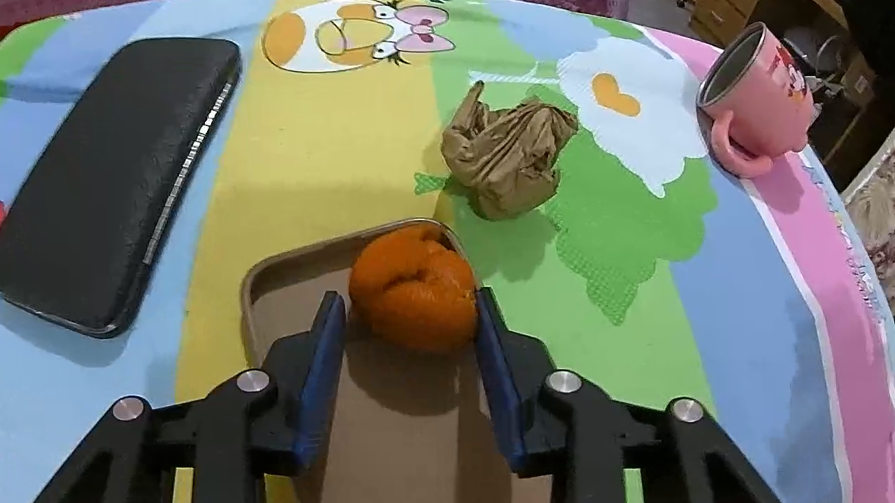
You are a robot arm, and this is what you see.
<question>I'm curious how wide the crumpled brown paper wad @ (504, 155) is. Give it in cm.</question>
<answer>4.4</answer>
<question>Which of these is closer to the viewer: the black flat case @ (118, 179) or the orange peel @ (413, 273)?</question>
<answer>orange peel</answer>
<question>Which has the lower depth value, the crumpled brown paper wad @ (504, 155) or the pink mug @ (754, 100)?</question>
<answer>crumpled brown paper wad</answer>
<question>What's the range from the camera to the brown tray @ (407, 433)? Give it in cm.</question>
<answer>10.9</answer>
